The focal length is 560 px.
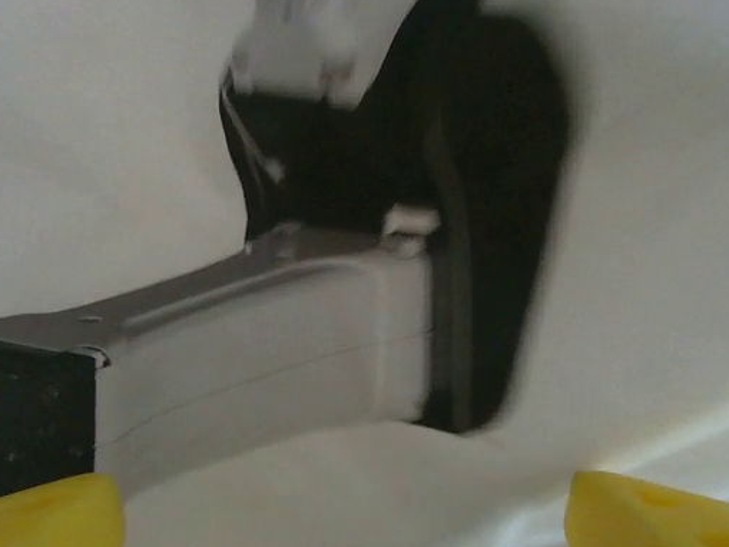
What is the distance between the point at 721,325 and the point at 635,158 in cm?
8.8

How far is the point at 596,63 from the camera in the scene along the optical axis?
214mm

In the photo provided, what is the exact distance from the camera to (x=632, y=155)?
224mm

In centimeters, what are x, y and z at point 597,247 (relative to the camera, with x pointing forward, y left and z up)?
(21.8, -8.9, 1.0)

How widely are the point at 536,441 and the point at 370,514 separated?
0.070m

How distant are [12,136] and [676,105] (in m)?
0.237

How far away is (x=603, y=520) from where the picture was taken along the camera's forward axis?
83 mm

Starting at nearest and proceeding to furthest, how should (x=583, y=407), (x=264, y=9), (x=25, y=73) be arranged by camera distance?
(x=25, y=73) → (x=264, y=9) → (x=583, y=407)

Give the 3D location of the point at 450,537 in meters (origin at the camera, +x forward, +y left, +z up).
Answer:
(0.195, -0.030, -0.093)

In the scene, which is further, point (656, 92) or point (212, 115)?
point (656, 92)

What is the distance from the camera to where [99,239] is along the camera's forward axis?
0.474 ft

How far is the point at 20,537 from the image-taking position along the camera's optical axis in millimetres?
66

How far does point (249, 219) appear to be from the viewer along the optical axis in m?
0.161

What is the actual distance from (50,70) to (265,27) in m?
0.059

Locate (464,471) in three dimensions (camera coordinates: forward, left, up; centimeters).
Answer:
(19.6, -3.5, -7.0)

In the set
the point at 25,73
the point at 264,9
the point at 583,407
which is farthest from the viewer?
the point at 583,407

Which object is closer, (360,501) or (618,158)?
(360,501)

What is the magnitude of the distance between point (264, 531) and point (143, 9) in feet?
0.499

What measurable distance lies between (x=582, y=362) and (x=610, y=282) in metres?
0.033

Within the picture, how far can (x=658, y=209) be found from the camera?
23.1 cm

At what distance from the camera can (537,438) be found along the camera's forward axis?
0.209 metres

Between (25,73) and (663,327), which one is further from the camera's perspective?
(663,327)

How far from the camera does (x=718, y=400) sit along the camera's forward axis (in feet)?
0.828
